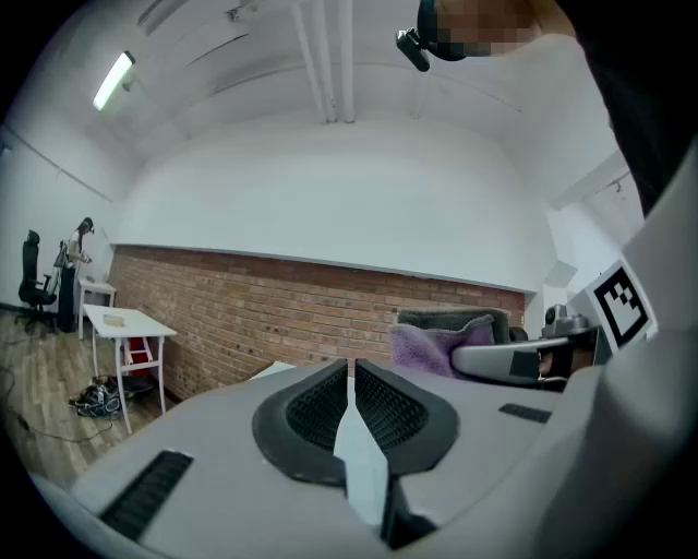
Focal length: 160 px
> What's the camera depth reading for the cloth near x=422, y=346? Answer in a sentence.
The estimated depth of the cloth near x=422, y=346 from the camera is 13.8cm.
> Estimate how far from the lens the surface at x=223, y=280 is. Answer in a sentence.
The surface at x=223, y=280 has a depth from the camera of 104.9cm.
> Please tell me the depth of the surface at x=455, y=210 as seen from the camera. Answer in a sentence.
The distance from the camera to the surface at x=455, y=210 comes out to 95.7cm.
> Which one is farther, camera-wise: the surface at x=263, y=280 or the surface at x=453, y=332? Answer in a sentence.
As for the surface at x=263, y=280 and the surface at x=453, y=332, the farther away is the surface at x=263, y=280.
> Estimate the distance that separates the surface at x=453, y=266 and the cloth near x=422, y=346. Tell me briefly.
Straight-line distance, the surface at x=453, y=266 to the cloth near x=422, y=346: 95.1cm.
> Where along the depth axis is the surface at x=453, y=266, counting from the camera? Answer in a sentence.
Relative to the camera, the surface at x=453, y=266 sits at a depth of 89.7cm.
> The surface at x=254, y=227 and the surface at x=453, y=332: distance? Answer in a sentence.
From the surface at x=254, y=227 to the surface at x=453, y=332 it is 116.7cm.
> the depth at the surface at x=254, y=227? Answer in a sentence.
In this image, the depth of the surface at x=254, y=227 is roughly 97.1cm.
